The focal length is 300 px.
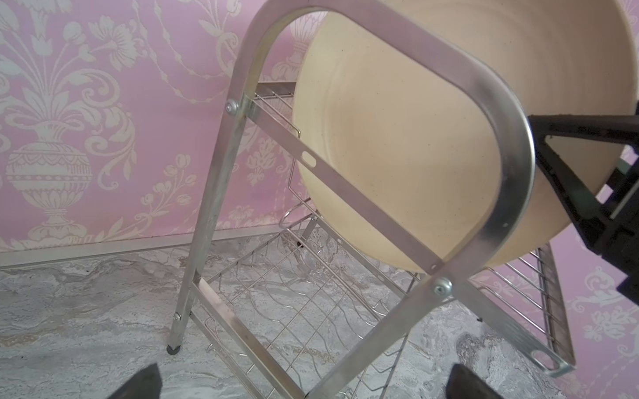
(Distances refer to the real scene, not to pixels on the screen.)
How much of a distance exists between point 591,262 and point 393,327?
29.41 inches

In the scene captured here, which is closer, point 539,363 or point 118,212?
point 539,363

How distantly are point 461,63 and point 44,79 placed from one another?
1.250ft

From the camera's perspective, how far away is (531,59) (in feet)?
0.648

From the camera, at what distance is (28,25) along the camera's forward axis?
261 mm

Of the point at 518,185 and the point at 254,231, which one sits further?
the point at 254,231

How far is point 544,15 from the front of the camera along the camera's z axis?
18.8 centimetres

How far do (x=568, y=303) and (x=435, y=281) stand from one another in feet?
2.545

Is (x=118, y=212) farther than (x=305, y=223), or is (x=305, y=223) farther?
(x=305, y=223)

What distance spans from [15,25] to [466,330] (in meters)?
0.843

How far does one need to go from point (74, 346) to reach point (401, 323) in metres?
0.378

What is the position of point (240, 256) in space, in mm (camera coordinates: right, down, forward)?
(-148, 98, 532)

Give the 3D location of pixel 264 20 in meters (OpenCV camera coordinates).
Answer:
(-0.030, -0.089, 0.160)

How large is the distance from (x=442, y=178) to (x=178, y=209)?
42.3 centimetres

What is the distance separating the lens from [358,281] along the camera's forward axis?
2.051 feet

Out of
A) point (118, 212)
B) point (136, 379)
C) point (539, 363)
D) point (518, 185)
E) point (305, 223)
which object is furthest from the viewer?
point (305, 223)

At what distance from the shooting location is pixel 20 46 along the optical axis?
26.6cm

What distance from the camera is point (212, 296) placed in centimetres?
28.4

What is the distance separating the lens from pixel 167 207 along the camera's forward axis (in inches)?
18.58

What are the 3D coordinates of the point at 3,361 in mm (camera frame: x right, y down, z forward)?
(-332, 160, 283)

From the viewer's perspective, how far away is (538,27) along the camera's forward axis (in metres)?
0.191

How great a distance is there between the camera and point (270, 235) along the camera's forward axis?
1.985ft

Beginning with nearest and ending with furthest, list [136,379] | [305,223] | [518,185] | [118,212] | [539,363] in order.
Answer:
[136,379]
[518,185]
[539,363]
[118,212]
[305,223]
